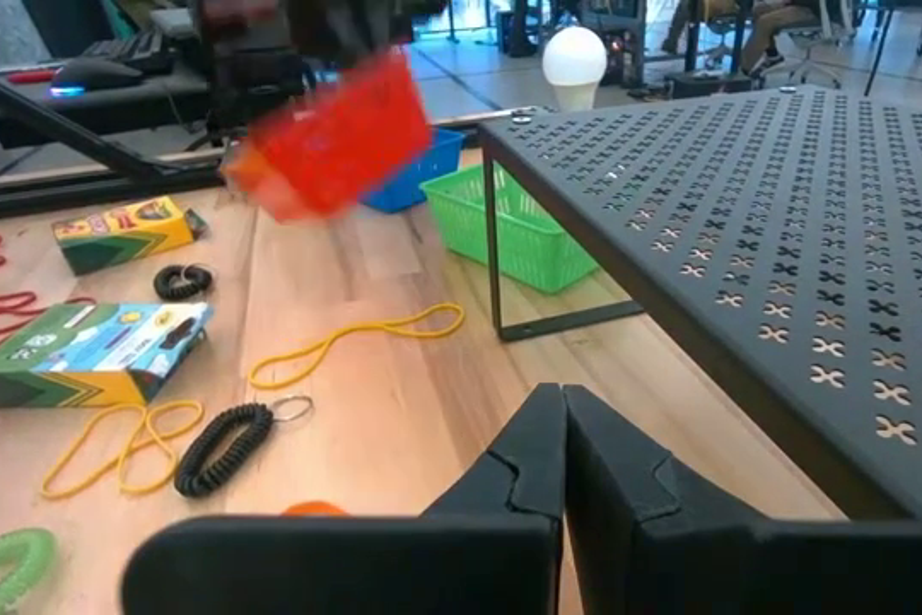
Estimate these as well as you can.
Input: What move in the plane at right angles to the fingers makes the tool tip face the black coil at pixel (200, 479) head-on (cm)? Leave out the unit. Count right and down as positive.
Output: (-16.2, +11.3)
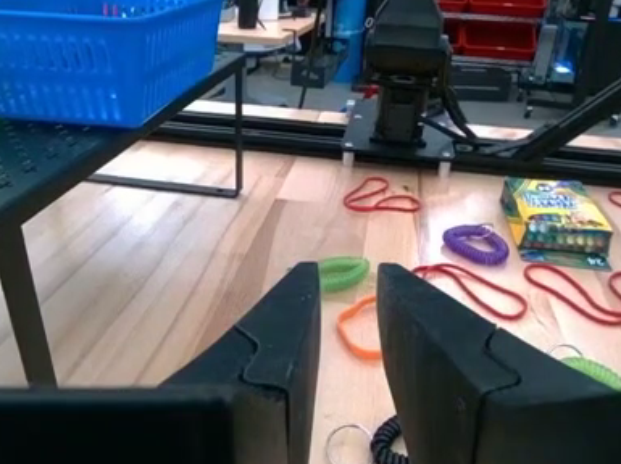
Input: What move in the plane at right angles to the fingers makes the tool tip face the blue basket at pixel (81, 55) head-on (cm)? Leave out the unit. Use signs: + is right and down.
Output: (-11.4, -3.6)
